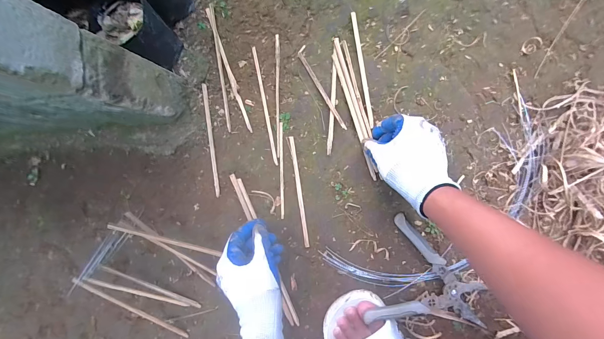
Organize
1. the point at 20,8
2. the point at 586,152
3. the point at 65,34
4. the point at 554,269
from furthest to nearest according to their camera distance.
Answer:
the point at 586,152, the point at 65,34, the point at 20,8, the point at 554,269

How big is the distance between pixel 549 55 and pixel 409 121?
24.2cm

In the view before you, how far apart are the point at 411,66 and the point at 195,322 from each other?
1.877ft

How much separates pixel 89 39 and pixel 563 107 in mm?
618

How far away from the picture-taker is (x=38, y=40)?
0.873 feet

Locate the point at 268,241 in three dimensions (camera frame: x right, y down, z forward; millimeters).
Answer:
(-47, 101, 404)

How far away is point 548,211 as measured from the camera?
41.8cm

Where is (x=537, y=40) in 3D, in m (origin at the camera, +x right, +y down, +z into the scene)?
(0.336, -0.185, 0.411)

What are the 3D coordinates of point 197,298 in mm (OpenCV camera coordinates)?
(-187, 233, 519)

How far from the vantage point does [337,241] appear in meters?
0.47

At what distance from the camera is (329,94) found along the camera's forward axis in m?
0.46

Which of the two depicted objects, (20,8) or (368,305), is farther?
(368,305)

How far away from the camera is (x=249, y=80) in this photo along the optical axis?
503mm

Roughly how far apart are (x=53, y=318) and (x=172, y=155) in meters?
0.43

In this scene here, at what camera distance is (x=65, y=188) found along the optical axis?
56.2 centimetres

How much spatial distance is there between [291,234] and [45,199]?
50.2 centimetres

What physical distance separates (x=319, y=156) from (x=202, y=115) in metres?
0.22

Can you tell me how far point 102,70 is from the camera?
0.33 metres

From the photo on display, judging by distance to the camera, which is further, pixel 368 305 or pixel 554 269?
pixel 368 305

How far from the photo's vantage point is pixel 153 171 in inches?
21.19

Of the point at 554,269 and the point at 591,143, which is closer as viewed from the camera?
the point at 554,269

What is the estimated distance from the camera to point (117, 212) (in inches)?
21.36

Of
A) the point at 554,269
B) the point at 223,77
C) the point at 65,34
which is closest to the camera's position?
the point at 554,269
